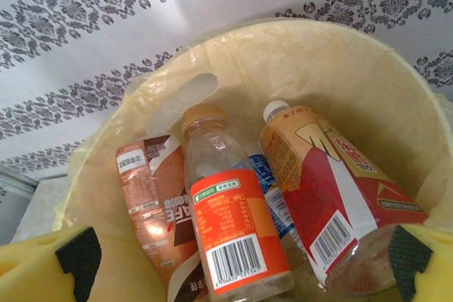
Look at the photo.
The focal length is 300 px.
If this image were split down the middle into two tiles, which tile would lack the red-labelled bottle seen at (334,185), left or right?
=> left
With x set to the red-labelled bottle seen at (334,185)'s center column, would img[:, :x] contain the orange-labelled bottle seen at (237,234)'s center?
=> yes
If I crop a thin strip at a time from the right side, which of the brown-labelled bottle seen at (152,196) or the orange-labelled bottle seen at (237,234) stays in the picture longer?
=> the brown-labelled bottle
